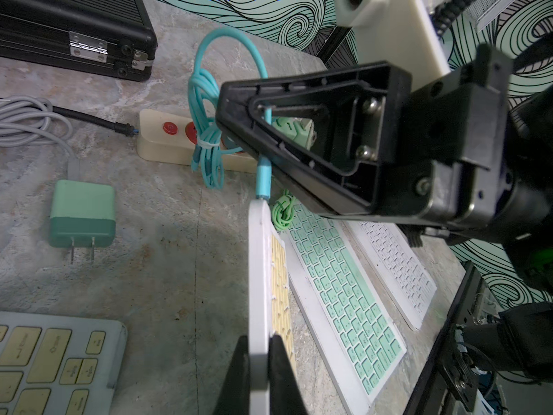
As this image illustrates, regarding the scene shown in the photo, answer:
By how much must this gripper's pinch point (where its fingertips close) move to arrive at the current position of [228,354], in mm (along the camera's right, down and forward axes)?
(-37, 73, 113)

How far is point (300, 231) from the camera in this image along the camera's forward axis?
1.105ft

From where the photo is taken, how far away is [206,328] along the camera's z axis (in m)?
0.207

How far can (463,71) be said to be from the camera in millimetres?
100

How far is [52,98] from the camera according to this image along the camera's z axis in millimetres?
227

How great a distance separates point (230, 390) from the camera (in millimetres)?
65

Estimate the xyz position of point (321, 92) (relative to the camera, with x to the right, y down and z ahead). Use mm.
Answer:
(21, -50, 112)

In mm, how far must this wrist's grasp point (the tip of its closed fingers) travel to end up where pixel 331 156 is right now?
89

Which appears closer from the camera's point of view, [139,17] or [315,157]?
[315,157]

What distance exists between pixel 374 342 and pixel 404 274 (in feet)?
0.540

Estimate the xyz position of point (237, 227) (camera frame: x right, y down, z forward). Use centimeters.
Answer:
(-4.9, 2.3, 28.3)

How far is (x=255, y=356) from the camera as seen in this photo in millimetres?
78

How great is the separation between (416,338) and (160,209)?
1.360ft

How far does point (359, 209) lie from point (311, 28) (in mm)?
792

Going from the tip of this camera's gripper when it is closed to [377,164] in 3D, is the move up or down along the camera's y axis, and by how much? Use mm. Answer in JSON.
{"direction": "up", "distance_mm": 70}

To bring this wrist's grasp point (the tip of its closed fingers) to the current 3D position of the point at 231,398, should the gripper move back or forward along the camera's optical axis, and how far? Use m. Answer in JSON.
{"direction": "back", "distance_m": 0.032}

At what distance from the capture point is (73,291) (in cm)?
16.8

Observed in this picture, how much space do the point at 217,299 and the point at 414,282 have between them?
38.0 cm

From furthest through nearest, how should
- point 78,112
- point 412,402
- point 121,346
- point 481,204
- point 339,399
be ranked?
point 412,402 → point 339,399 → point 78,112 → point 121,346 → point 481,204

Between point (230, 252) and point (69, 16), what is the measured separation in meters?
0.269

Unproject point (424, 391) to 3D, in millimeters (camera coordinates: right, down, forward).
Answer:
(202, 236, 330)

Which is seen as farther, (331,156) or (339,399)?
(339,399)

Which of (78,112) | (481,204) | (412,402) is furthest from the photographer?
(412,402)

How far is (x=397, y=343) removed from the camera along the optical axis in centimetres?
34.1

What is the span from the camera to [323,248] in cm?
34.7

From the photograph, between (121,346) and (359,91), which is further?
(121,346)

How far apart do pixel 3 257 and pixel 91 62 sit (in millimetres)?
210
